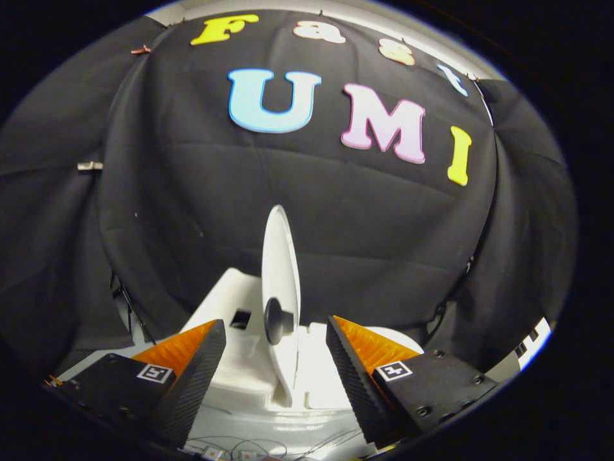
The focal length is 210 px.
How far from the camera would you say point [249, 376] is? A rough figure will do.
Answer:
22cm
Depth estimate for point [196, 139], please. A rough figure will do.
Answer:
59cm
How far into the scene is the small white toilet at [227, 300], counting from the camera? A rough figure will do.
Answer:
41cm
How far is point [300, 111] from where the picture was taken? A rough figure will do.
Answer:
62cm
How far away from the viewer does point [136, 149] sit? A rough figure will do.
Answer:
55cm
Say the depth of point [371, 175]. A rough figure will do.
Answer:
72cm
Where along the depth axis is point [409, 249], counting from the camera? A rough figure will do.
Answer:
84cm
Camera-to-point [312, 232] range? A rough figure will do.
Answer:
75cm
